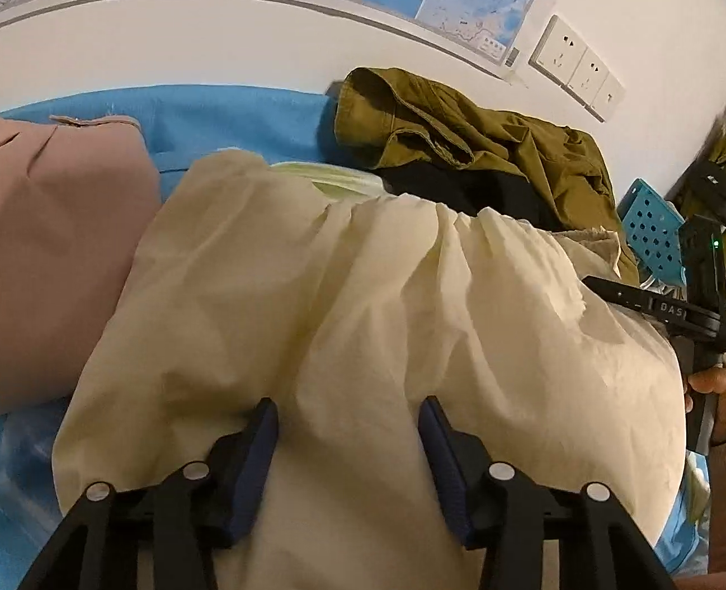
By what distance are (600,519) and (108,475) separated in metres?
0.13

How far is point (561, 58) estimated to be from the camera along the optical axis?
316 mm

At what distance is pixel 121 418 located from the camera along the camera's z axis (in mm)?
82

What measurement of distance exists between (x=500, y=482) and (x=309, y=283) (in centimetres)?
9.6

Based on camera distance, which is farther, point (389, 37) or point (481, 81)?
point (481, 81)

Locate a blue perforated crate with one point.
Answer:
(655,226)

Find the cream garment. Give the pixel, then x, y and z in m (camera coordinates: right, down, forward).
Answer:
(344, 293), at (-0.007, 0.000, 0.133)

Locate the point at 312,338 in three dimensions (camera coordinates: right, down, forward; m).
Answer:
(-0.018, 0.015, 0.121)

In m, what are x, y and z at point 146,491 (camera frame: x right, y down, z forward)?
(-0.055, 0.050, 0.065)

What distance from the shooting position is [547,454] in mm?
95

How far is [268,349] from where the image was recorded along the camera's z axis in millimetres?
114

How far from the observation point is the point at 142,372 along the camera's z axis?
86 mm

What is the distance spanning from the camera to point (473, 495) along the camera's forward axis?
0.07 metres

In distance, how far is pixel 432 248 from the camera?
17.9cm

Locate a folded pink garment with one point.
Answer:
[3,277]

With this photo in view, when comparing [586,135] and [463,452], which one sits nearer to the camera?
[463,452]

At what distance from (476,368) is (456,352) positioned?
1.0 cm

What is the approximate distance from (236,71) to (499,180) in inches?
10.24

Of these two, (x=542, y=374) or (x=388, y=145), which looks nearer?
(x=542, y=374)

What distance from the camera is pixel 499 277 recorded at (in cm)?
16.8
